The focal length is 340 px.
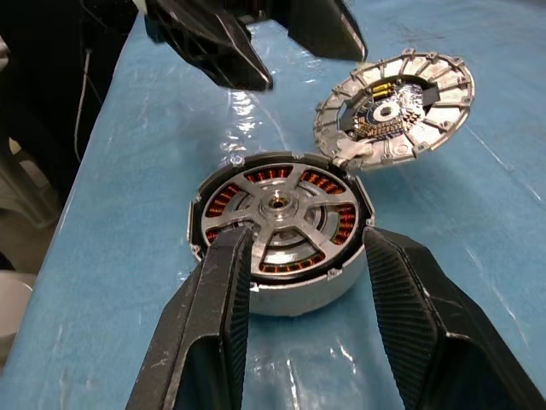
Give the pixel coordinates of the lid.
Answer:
[393,104]

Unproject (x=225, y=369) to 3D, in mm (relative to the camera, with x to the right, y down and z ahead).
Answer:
(-9, 31, 65)

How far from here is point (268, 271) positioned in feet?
0.488

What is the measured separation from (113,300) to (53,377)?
0.042 metres

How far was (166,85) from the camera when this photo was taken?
0.352 m

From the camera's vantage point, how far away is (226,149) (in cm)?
26.4

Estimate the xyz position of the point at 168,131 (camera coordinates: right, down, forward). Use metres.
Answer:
(-0.088, -0.066, 0.290)

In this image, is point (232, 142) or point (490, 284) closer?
point (490, 284)

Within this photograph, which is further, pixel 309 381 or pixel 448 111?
pixel 448 111

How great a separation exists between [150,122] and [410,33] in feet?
1.033

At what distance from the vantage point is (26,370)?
0.159 meters

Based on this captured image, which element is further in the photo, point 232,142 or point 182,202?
point 232,142

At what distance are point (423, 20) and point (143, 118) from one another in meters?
0.359

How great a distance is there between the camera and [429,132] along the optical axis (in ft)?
0.567

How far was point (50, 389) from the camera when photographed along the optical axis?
0.499ft

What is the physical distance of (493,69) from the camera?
0.319 metres

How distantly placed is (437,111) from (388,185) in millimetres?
58

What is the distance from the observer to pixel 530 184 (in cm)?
21.2

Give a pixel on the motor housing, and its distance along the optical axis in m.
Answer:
(280,229), 0.162 m
